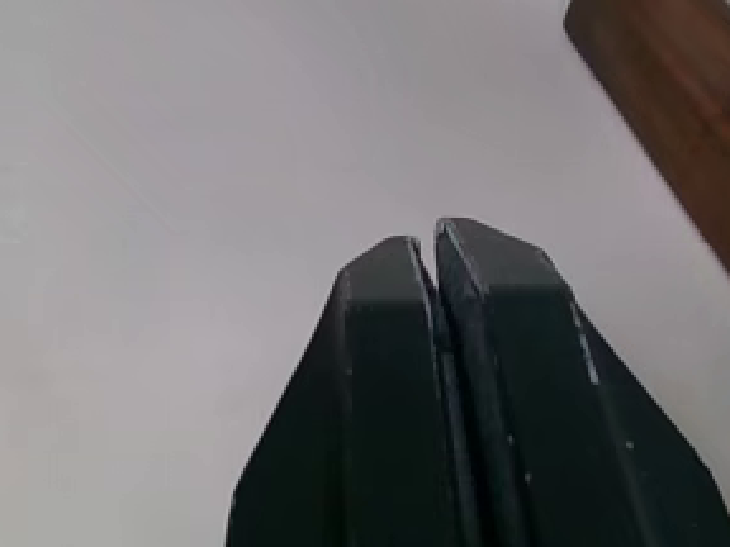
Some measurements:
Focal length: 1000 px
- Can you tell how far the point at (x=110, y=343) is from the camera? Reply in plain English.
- The distance between the lens and the point at (x=110, y=343) is 15.6 centimeters.
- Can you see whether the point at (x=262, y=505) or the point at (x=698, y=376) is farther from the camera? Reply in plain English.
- Of the point at (x=262, y=505) and the point at (x=698, y=376), the camera is farther from the point at (x=698, y=376).
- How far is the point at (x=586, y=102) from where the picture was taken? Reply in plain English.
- The point at (x=586, y=102) lies at roughly 20.2 centimeters from the camera.
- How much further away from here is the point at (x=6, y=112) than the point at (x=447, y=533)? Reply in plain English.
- The point at (x=6, y=112) is farther from the camera than the point at (x=447, y=533) by 11.7 centimeters.
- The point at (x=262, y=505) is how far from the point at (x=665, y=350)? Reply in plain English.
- Between the point at (x=665, y=350) and the point at (x=262, y=505), the distance is 11.7 centimeters.
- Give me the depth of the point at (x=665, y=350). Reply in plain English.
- Measured from the camera, the point at (x=665, y=350) is 17.0 centimeters away.
